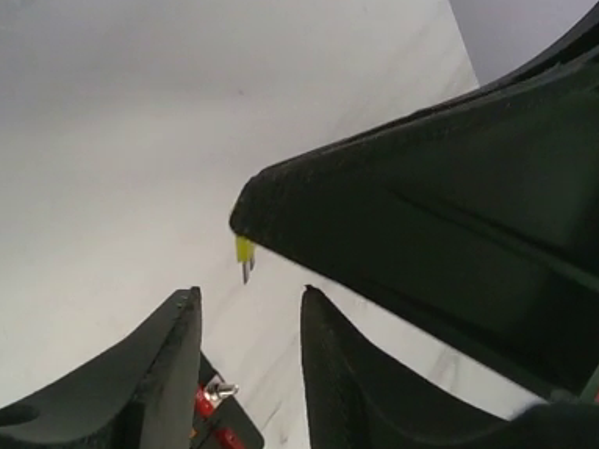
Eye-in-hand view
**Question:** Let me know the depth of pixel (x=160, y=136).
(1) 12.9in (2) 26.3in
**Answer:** 1

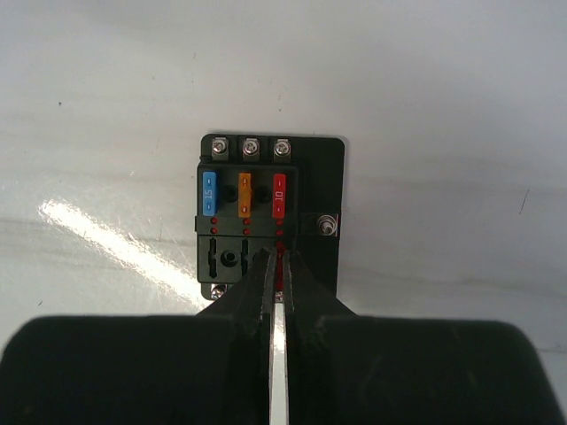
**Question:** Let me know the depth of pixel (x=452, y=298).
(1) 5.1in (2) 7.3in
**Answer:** 2

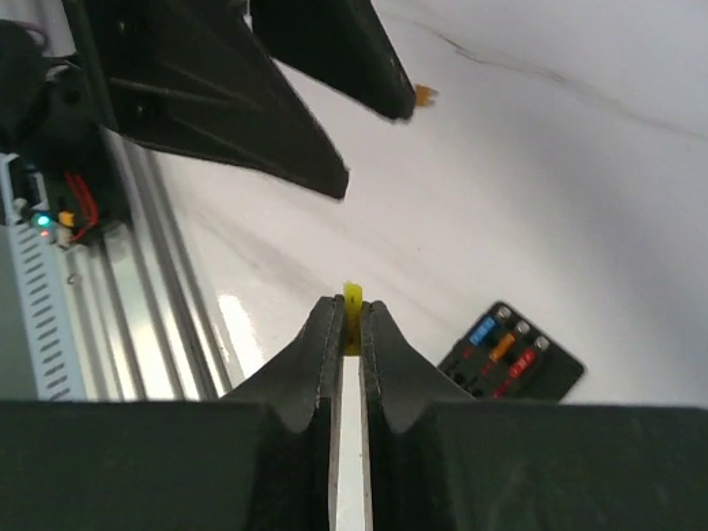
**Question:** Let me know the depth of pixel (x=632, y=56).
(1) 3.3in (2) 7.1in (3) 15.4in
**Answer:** 3

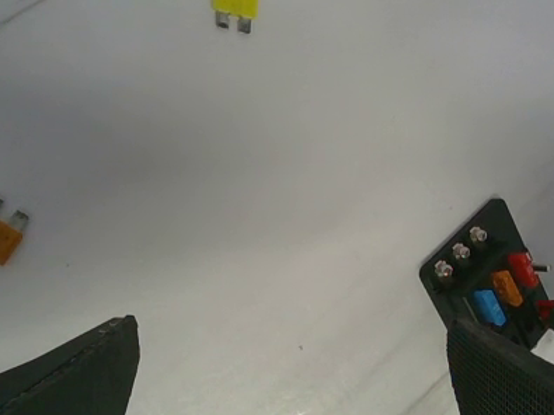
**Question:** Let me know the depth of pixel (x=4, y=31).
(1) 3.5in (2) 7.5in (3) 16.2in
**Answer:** 2

